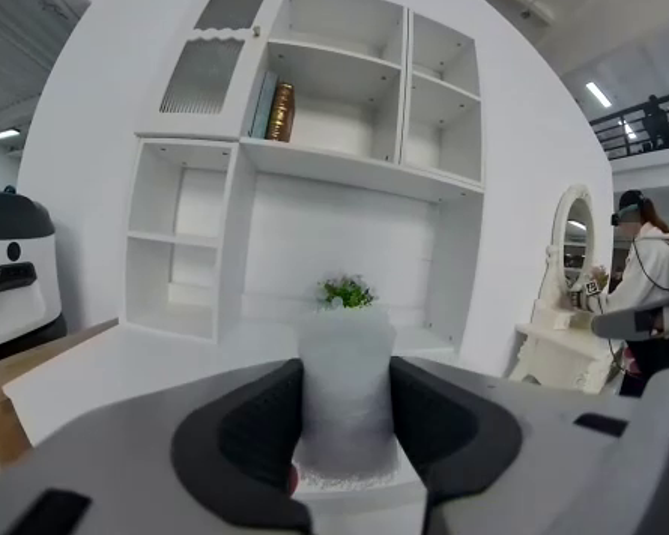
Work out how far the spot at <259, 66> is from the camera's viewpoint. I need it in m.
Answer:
0.446 m
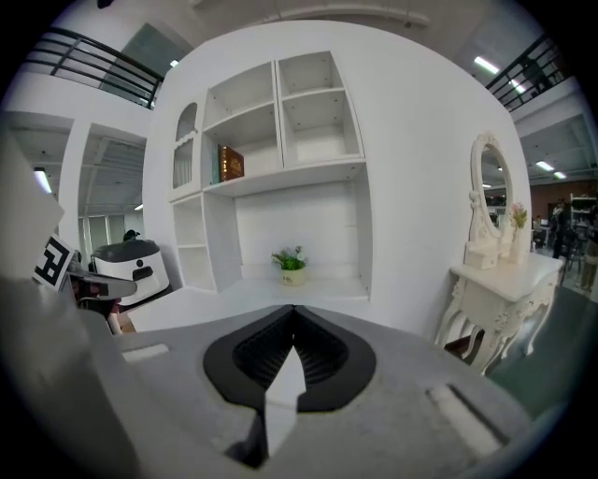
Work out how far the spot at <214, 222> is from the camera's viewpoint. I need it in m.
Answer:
0.644 m
